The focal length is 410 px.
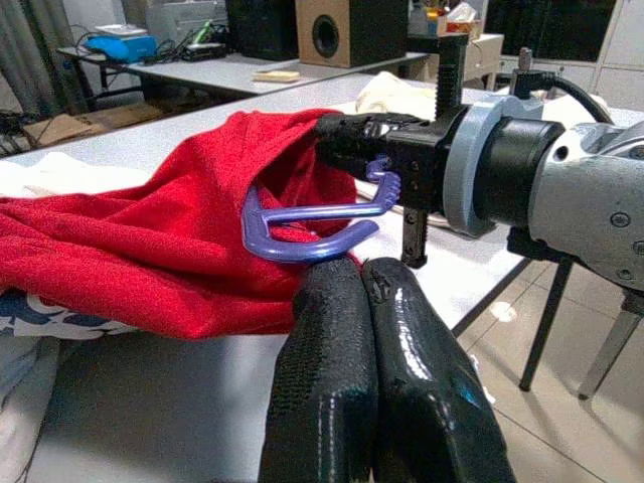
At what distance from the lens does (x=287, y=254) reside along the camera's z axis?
0.101 m

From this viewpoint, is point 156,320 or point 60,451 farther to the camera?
point 60,451

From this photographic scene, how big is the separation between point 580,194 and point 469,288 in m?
0.202

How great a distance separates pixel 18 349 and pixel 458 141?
256 mm

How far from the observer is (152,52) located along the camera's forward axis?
1.395 meters

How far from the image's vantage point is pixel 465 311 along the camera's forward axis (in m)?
0.315

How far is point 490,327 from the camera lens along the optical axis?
3.858 ft

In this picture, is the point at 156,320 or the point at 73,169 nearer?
the point at 156,320

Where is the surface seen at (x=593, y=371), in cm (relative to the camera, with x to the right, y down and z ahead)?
(62.9, 30.9, 94.9)

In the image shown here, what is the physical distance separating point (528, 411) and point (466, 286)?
32.07 inches

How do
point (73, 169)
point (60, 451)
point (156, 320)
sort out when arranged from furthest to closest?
point (73, 169), point (60, 451), point (156, 320)

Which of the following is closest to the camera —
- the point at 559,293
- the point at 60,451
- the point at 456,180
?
the point at 456,180

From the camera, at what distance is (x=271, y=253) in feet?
0.340

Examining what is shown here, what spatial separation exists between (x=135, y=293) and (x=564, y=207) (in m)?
0.158

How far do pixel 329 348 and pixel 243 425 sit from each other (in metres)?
0.204

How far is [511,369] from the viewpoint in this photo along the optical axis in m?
1.057

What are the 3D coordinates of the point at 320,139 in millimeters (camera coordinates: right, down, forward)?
(-3, -59, 239)

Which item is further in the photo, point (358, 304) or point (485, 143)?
point (485, 143)

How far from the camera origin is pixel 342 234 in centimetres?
10.6

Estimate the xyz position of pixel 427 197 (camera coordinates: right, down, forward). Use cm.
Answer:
(4.7, -2.0, 18.8)

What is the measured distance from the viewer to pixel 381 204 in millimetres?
158

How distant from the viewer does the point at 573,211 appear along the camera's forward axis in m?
0.149

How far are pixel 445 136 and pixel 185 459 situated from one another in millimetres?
213
